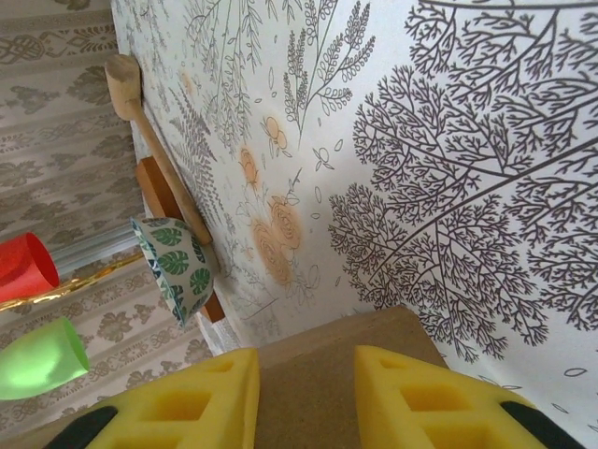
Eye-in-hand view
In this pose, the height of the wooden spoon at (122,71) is 0.025 m.
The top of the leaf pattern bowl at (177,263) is 0.055 m above the table.
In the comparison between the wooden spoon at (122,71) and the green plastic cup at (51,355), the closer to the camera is the wooden spoon.
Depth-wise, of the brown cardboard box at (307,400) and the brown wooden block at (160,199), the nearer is the brown cardboard box.
